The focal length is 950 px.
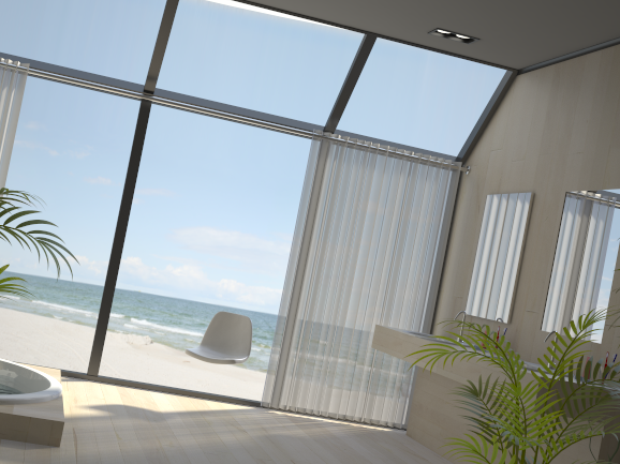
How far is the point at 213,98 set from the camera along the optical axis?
17193 mm

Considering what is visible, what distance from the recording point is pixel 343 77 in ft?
57.2

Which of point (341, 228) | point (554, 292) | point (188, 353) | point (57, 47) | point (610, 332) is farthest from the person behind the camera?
point (57, 47)

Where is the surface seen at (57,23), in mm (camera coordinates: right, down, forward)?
(-4424, -3665, 16431)

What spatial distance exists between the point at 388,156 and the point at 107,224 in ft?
34.4

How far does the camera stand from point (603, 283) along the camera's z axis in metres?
5.35

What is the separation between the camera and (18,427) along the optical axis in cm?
448

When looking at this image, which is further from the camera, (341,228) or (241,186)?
(241,186)

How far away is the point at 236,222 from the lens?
17.2 metres

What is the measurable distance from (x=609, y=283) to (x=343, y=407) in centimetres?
250

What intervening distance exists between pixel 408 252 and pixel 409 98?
1059 cm

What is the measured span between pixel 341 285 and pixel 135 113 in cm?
1070

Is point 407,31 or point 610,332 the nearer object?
point 610,332

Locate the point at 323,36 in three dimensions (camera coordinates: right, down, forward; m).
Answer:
(0.24, -3.57, 17.43)

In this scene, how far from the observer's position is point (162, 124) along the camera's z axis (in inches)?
670

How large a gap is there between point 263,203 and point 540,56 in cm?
1117

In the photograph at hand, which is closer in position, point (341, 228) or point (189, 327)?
point (341, 228)

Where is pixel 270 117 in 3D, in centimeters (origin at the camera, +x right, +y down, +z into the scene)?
(-29, -85, 705)

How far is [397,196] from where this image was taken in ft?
23.7

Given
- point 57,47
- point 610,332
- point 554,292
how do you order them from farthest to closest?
point 57,47 → point 554,292 → point 610,332

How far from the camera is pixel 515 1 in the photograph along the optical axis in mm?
5342

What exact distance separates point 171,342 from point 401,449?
11025 millimetres

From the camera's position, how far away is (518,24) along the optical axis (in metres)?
5.75
